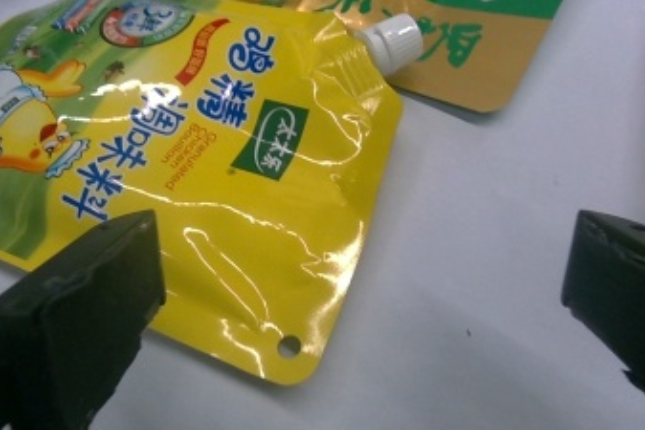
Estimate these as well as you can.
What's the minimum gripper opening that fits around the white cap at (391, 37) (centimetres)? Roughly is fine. About 2 centimetres.
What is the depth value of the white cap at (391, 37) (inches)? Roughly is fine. About 7 inches from the camera.
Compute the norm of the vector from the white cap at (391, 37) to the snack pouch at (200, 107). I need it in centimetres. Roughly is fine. Looks like 8 centimetres.
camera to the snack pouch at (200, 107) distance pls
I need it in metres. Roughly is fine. Estimated at 0.16 metres.
